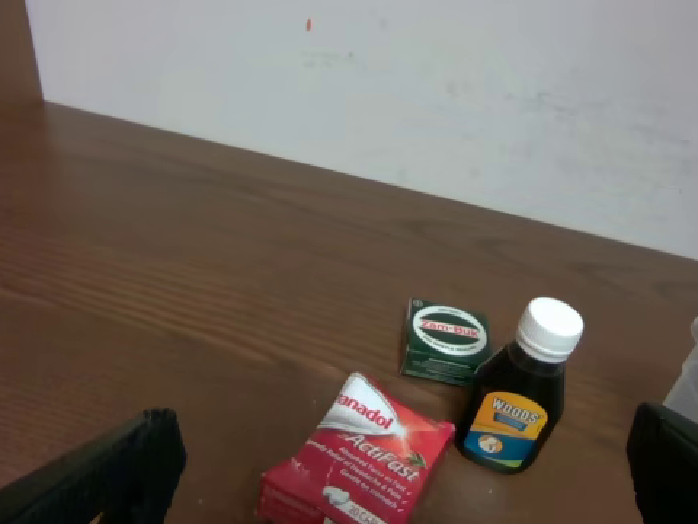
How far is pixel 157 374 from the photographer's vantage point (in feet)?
1.022

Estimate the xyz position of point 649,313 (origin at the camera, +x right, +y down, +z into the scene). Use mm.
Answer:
(304, 52, 449)

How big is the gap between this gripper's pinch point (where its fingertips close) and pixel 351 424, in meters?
0.162

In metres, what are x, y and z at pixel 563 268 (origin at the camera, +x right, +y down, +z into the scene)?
(0.237, 0.007, 0.501)

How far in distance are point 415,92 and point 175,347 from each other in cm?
39.3

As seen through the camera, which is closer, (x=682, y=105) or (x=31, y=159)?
(x=682, y=105)

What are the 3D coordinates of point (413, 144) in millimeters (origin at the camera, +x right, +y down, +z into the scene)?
(82, -146, 587)

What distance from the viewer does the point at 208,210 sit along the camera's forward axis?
497 mm

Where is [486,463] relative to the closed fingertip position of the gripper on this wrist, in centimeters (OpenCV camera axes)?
(7.5, 8.8, 18.3)

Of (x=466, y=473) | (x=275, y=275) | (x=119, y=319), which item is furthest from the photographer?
(x=275, y=275)

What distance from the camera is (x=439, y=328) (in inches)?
13.49

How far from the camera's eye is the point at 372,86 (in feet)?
1.848

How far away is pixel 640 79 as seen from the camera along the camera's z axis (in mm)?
487

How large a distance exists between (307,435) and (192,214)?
0.282 m

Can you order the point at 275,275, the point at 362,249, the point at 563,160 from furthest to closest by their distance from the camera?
the point at 563,160 → the point at 362,249 → the point at 275,275

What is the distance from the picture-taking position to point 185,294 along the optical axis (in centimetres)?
38.1

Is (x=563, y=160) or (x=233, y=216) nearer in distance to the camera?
(x=233, y=216)

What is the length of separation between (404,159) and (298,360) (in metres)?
0.346

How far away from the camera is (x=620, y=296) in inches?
18.42

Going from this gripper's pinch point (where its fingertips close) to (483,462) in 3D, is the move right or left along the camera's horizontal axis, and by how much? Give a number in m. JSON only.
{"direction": "right", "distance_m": 0.073}

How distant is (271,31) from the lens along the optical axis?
22.09 inches

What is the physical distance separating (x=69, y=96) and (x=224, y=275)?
1.454ft

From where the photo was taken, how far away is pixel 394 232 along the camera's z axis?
514 mm

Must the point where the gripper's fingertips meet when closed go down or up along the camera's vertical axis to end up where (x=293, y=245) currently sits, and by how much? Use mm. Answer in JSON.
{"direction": "up", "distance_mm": 50}

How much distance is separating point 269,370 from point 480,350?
5.81 inches

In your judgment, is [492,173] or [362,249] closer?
[362,249]

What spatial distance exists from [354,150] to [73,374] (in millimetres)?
412
